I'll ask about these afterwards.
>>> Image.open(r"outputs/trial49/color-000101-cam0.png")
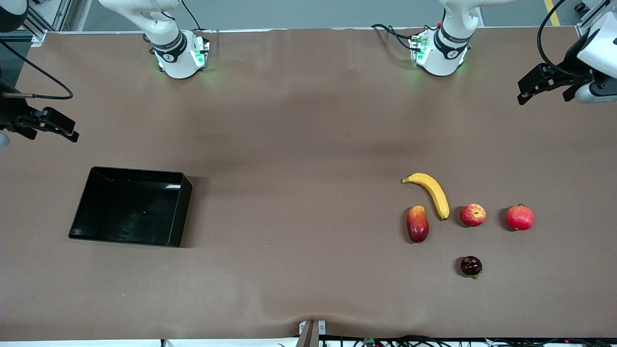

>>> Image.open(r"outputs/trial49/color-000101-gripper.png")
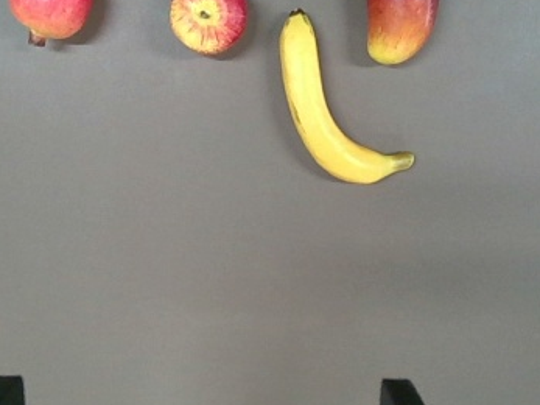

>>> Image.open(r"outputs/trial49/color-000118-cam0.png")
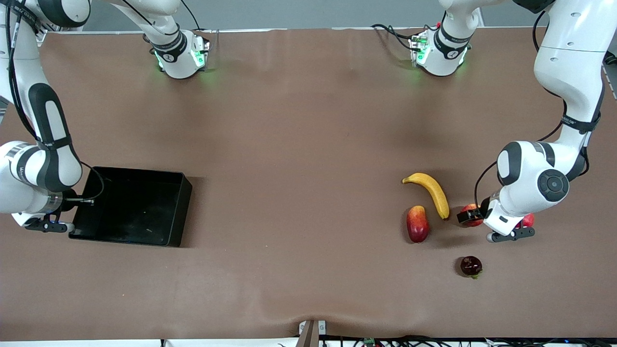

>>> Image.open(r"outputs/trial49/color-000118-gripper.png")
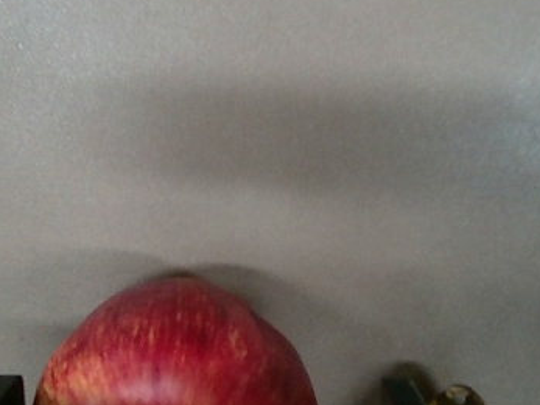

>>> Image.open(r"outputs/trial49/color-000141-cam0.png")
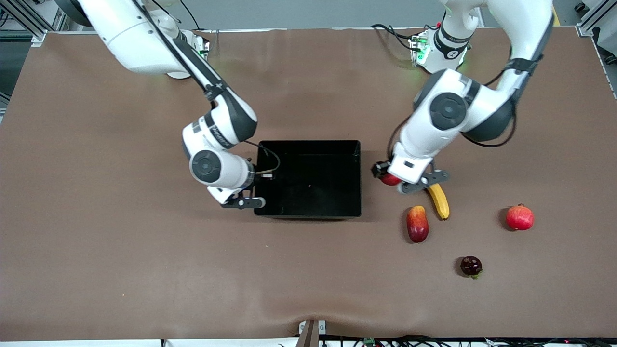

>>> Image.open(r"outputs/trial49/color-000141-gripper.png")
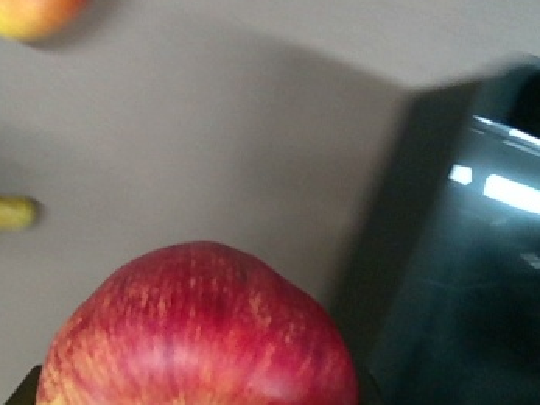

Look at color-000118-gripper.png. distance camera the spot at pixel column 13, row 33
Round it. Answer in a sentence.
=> Looking through the camera, the spot at pixel column 13, row 33 is about 0.17 metres away.
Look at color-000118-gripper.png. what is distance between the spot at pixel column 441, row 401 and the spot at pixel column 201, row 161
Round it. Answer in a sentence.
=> The 3D distance between the spot at pixel column 441, row 401 and the spot at pixel column 201, row 161 comes to 0.10 metres.
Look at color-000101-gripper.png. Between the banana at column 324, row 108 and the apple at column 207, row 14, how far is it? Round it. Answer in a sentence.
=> The straight-line distance between the apple at column 207, row 14 and the banana at column 324, row 108 is 0.14 metres.
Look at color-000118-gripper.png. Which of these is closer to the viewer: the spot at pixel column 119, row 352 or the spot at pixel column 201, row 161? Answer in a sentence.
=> Between the spot at pixel column 201, row 161 and the spot at pixel column 119, row 352, the nearer to the camera turns out to be the spot at pixel column 119, row 352.
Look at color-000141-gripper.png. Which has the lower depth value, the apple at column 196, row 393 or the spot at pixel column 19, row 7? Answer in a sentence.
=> Between the apple at column 196, row 393 and the spot at pixel column 19, row 7, the lens is nearest to the apple at column 196, row 393.
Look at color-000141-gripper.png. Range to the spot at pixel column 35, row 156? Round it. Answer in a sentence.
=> The distance between the camera and the spot at pixel column 35, row 156 comes out to 0.34 metres.
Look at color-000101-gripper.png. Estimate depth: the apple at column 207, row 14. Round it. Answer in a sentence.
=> The apple at column 207, row 14 has a depth from the camera of 0.54 metres.
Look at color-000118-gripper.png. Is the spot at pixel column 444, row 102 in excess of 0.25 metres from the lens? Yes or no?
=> No.
